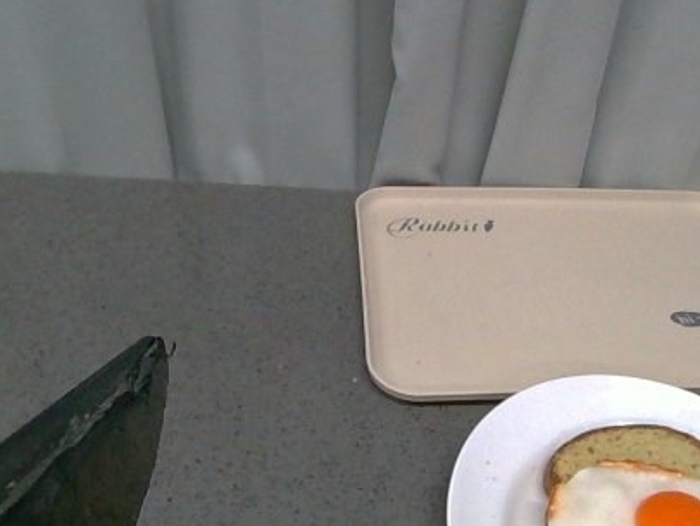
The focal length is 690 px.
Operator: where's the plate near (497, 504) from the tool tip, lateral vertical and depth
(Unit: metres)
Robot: right 0.052 meters, down 0.247 meters and forward 0.172 meters
